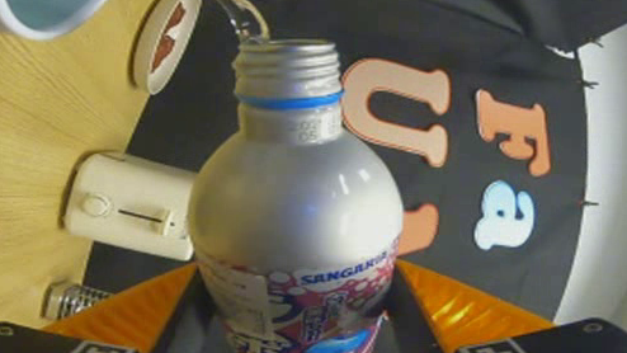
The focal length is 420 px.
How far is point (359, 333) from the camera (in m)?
0.121
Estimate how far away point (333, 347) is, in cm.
11.6
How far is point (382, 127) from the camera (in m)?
0.899
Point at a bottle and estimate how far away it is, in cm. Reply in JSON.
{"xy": [296, 196], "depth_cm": 10.1}
